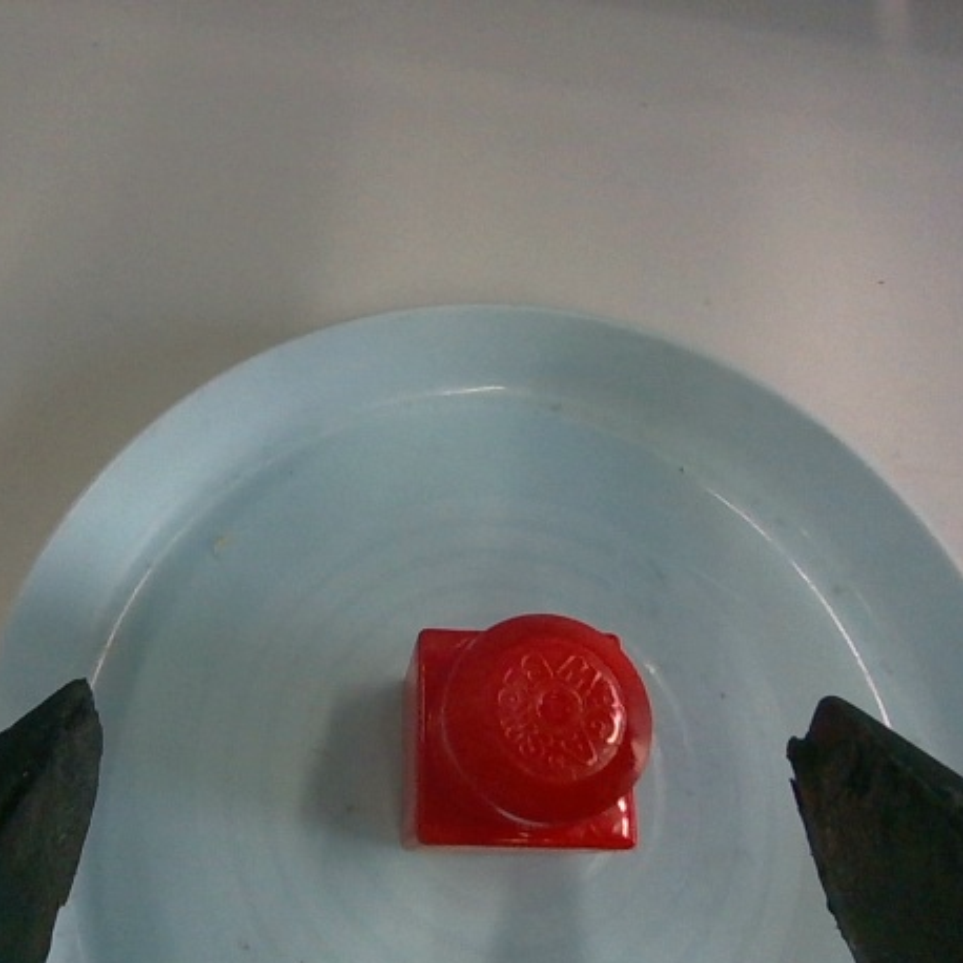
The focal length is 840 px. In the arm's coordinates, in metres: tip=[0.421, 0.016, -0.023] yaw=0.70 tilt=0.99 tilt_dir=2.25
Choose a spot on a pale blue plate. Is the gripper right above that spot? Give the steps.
Pale blue plate: pixel (215, 547)
Spot straight below the gripper: (440, 724)
Error right in the image ≈ -0.039 m
Error up in the image ≈ 0.045 m
Image right, in the arm's axes = (cos(yaw), sin(yaw)) = (cos(0.70), sin(0.70)) = (0.765, 0.644)
Image up, in the arm's axes = (-sin(yaw), cos(yaw)) = (-0.644, 0.765)
Move = error right × image right + error up × image up = -0.039 × (0.765, 0.644) + 0.045 × (-0.644, 0.765) = (-0.059, 0.009) m
Target = tip + move = (0.421, 0.016) + (-0.059, 0.009) = (0.362, 0.025) m
Length of the move = √((-0.059)² + 0.009²) = 0.060 m
Lined up (within 0.02 m)? 0.060 ≥ 0.02, so no
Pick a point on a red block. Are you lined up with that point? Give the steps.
Red block: pixel (528, 732)
Spot straight below the gripper: (440, 724)
Error right in the image ≈ 0.011 m
Error up in the image ≈ -0.001 m
Image right, in the arm's axes = (cos(yaw), sin(yaw)) = (cos(0.70), sin(0.70)) = (0.765, 0.644)
Image up, in the arm's axes = (-sin(yaw), cos(yaw)) = (-0.644, 0.765)
Move = error right × image right + error up × image up = 0.011 × (0.765, 0.644) + (-0.001) × (-0.644, 0.765) = (0.009, 0.006) m
Target = tip + move = (0.421, 0.016) + (0.009, 0.006) = (0.430, 0.022) m
Length of the move = √(0.009² + 0.006²) = 0.011 m
Lined up (within 0.02 m)? 0.011 < 0.02, so yes
